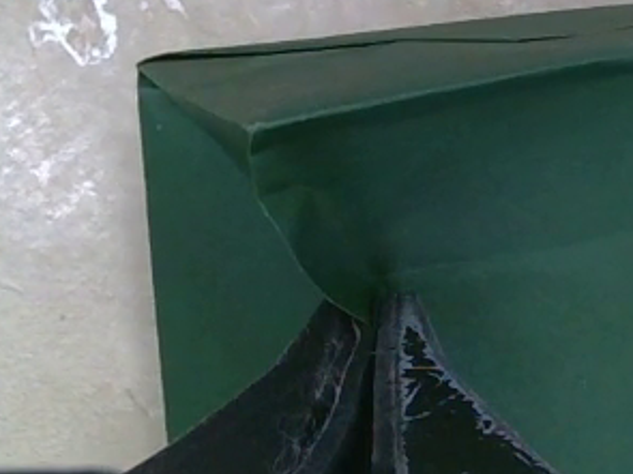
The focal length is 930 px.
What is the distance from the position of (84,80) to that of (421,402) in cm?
15.2

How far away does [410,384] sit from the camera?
10.2 cm

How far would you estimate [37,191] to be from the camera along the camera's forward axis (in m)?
0.222

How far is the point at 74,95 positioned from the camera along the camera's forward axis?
223mm

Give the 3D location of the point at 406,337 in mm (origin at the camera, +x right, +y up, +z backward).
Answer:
(12, -13, -119)

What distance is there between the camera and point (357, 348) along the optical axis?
116 mm

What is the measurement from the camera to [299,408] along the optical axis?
0.096 m

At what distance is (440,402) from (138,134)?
0.476 ft

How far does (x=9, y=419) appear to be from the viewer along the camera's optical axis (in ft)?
0.727

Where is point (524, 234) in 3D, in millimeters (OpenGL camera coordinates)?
(44, 0, -192)

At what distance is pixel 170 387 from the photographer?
0.220m

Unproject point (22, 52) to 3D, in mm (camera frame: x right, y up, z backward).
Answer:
(-68, 43, -221)

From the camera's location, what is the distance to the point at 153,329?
0.226m

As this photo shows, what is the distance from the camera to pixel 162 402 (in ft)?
0.744
